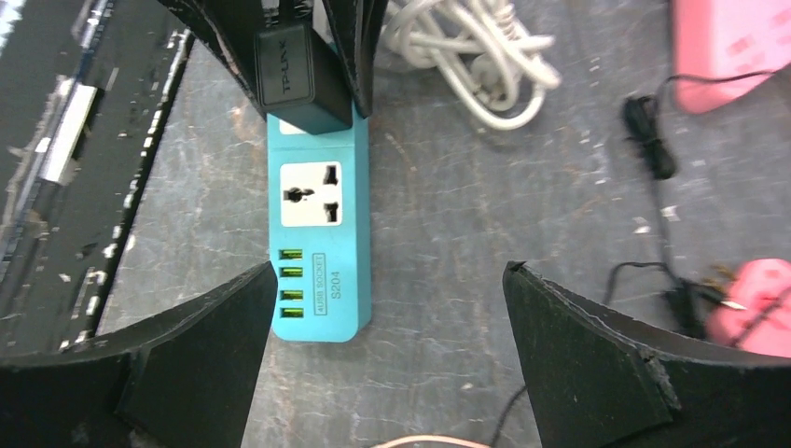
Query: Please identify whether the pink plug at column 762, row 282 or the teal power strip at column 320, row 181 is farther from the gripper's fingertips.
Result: the pink plug
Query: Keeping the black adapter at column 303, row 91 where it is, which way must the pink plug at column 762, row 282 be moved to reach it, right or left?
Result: left
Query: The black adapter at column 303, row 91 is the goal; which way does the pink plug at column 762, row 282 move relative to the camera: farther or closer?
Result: closer
